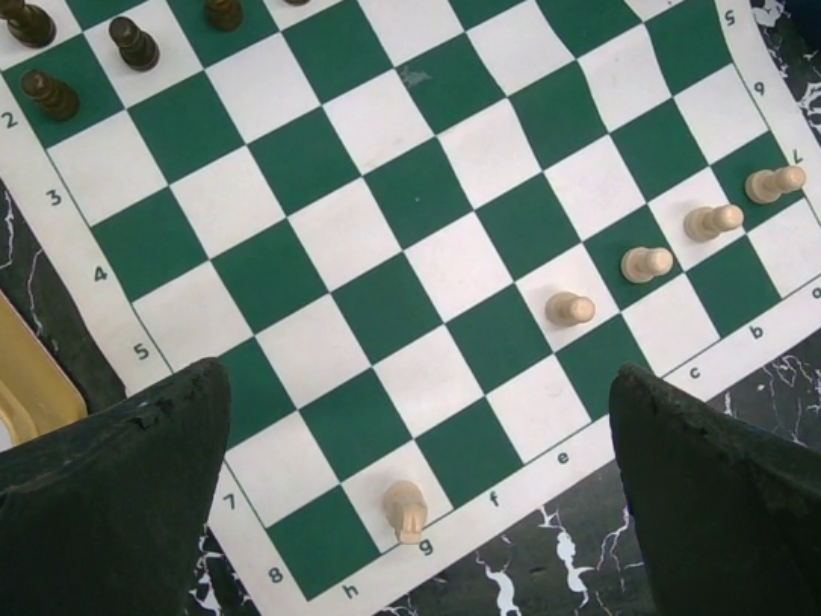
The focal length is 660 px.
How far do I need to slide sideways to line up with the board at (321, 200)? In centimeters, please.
left: 4.4 cm

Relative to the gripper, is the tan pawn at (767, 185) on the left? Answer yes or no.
no

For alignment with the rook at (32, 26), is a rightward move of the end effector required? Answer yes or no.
no

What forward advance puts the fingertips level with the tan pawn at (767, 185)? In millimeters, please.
around 150 mm

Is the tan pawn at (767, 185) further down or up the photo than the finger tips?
up

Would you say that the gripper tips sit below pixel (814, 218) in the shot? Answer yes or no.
yes

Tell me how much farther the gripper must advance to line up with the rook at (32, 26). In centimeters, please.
around 17.0 cm

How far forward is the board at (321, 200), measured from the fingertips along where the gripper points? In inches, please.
around 5.2 in

